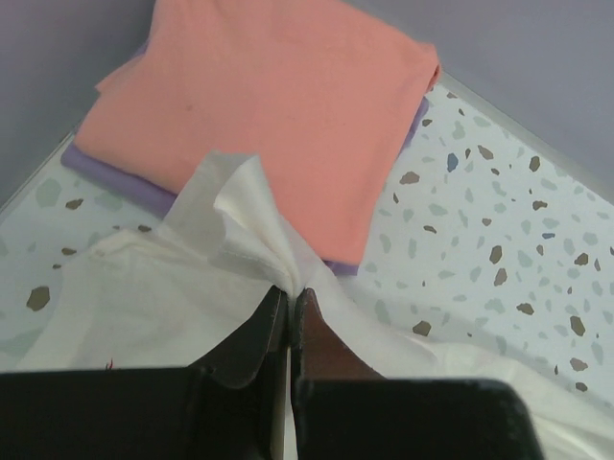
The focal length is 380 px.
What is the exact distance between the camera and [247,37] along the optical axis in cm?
30.3

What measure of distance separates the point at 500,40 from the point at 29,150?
1.436 ft

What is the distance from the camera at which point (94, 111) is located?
0.27 m

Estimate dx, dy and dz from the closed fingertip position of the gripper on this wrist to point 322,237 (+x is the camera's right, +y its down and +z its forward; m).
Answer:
(0.016, -0.021, 0.140)

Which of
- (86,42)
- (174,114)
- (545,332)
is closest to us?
(174,114)

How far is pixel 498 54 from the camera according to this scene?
37.8 centimetres

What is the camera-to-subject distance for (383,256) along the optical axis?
13.66 inches

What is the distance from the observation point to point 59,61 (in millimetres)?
293

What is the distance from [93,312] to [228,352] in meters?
0.25

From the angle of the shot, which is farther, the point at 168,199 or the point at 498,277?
the point at 498,277

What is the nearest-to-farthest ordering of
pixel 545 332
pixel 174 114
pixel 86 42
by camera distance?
pixel 174 114 → pixel 86 42 → pixel 545 332

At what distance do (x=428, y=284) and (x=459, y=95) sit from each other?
0.21m

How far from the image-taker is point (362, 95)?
0.31m

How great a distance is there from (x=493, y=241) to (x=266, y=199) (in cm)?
29.8

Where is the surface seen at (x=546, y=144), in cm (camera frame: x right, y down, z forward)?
(26.3, -10.0, 41.7)

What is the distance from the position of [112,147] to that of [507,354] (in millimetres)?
384

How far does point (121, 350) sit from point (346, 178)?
216mm

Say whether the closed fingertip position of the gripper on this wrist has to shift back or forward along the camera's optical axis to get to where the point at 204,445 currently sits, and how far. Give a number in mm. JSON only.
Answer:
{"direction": "back", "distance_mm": 110}

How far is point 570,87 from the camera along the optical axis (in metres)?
0.37

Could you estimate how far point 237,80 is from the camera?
0.30 meters

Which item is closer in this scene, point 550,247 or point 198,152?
point 198,152

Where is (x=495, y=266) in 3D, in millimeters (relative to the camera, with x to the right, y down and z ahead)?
(181, 34, 370)

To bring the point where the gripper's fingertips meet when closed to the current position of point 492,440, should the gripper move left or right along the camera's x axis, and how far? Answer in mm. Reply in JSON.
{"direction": "right", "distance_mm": 23}

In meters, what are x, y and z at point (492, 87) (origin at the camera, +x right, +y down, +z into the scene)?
(0.199, -0.162, 0.412)

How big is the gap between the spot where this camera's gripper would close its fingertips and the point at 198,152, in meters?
0.17

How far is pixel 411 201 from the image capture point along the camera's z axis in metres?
0.36

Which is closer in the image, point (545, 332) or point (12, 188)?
point (12, 188)
